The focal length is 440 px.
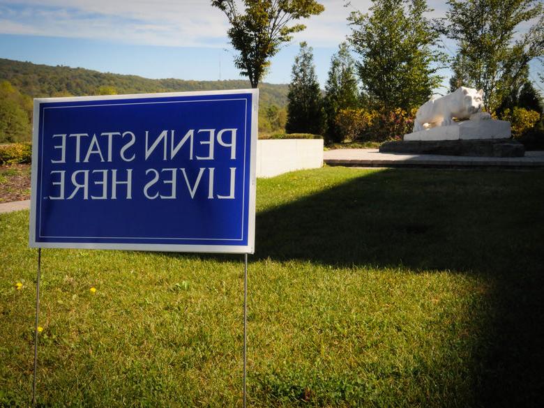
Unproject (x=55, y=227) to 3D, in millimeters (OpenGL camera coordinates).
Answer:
(-1034, -110, -2119)

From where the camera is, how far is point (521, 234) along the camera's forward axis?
4.67m

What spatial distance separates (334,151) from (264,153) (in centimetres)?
1106

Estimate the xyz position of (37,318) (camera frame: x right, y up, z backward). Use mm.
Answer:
(-1110, -541, -2098)

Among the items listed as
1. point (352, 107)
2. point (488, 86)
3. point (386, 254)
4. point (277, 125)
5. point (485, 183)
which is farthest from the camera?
point (277, 125)

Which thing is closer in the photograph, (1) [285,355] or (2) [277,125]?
(1) [285,355]

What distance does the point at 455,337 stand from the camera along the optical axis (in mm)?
2549

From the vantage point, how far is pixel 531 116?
2405 centimetres

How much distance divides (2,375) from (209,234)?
1.40m

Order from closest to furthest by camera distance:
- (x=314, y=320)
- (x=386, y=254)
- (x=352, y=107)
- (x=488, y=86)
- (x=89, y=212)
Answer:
(x=89, y=212) < (x=314, y=320) < (x=386, y=254) < (x=488, y=86) < (x=352, y=107)

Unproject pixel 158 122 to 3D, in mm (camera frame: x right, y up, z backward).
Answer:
(-521, 375, -2041)

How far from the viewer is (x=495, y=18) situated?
1080 inches

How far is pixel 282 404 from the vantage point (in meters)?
2.04

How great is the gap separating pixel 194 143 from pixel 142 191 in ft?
1.13

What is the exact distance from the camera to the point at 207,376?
227 cm

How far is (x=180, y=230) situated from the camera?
6.61ft

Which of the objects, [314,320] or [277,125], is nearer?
[314,320]

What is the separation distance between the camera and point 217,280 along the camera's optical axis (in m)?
3.56

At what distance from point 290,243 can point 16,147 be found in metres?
11.6

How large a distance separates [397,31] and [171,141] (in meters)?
30.6

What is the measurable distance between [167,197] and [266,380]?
103 centimetres

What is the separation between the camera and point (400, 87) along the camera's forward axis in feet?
97.3
